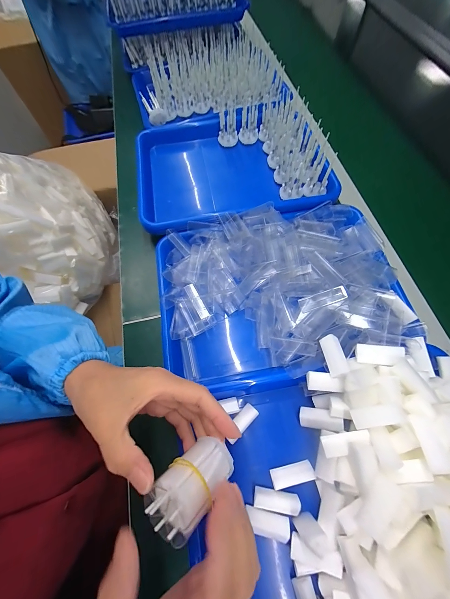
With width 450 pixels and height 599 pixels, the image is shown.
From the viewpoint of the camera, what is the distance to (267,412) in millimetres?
296

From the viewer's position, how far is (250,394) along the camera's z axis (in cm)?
30.2

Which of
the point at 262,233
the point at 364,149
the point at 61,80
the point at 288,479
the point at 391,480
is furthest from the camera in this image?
the point at 364,149

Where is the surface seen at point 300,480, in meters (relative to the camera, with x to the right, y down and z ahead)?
(0.080, 0.191, 0.253)

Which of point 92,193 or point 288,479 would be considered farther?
point 92,193

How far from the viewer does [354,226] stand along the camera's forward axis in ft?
1.18

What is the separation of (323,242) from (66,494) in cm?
37.9

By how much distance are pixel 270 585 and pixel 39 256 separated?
1.890ft

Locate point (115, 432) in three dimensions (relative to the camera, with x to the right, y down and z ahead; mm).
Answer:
(-84, 102, 185)

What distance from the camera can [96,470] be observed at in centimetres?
24.5

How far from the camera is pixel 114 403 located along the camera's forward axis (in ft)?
0.65

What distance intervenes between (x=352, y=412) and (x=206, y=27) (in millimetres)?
835

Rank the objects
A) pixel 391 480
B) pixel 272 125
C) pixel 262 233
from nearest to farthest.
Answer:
pixel 391 480 < pixel 262 233 < pixel 272 125

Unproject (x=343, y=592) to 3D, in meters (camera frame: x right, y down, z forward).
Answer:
(0.104, 0.257, 0.211)

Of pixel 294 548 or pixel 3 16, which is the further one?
pixel 3 16

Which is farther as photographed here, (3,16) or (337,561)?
(3,16)

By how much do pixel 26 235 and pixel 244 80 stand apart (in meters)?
0.57

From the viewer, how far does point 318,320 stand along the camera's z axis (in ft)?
1.01

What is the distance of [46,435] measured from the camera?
0.694 ft

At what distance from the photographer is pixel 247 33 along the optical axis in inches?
21.92

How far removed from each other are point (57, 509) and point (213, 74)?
76.9 centimetres

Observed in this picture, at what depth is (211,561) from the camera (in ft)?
0.45

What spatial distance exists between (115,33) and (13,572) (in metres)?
0.90
